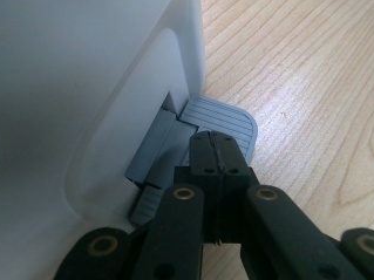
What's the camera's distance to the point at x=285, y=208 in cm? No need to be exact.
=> 6
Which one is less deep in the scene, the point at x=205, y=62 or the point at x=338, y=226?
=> point at x=338, y=226
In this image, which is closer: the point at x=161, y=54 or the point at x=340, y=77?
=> point at x=161, y=54
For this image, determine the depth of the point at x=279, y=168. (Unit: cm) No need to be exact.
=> 12
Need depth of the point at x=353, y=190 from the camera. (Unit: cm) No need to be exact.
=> 11
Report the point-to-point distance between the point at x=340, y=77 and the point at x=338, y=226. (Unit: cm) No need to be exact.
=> 8
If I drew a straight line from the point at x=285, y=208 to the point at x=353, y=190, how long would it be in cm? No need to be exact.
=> 7
